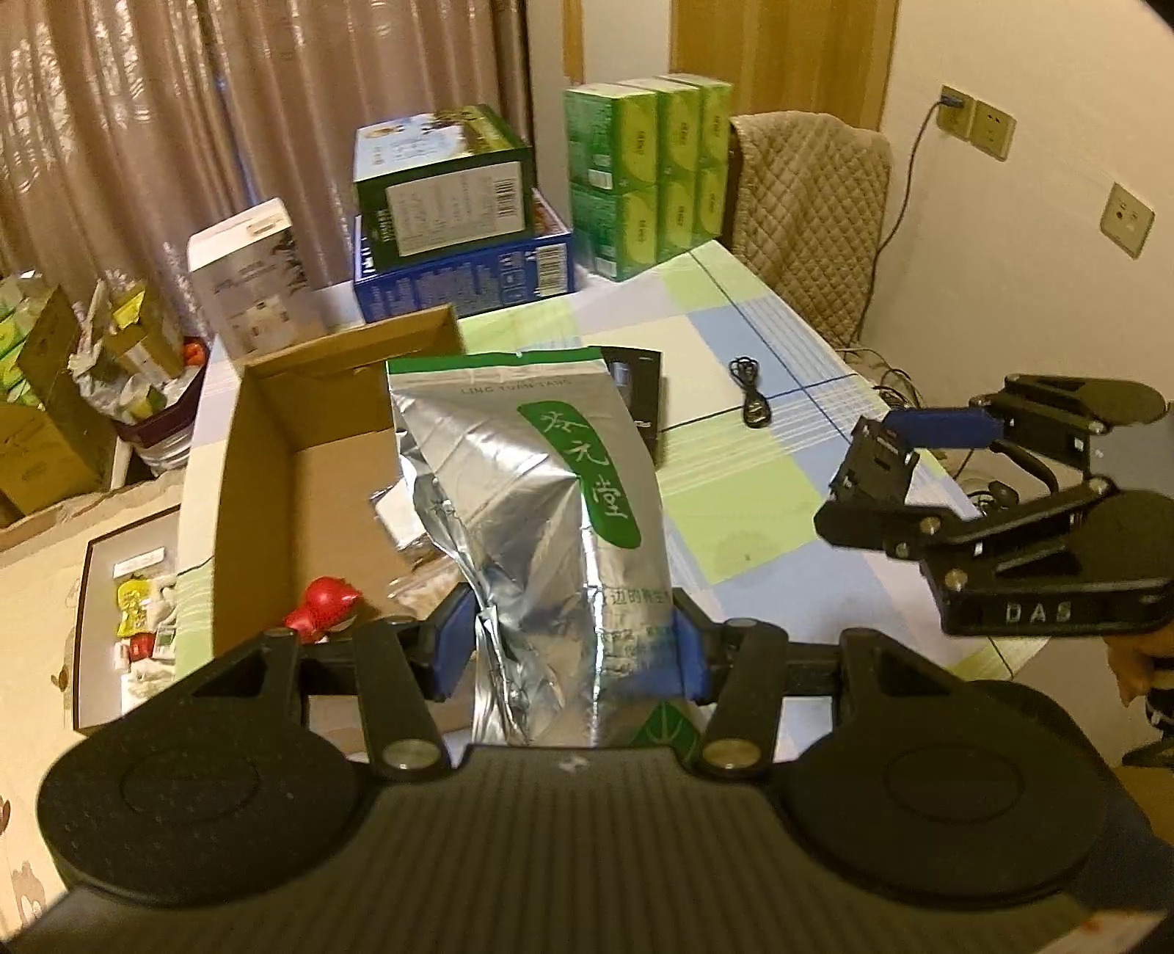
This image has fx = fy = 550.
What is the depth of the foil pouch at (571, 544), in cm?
14.2
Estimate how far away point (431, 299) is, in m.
0.644
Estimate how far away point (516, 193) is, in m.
0.577
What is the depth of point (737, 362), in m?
0.592
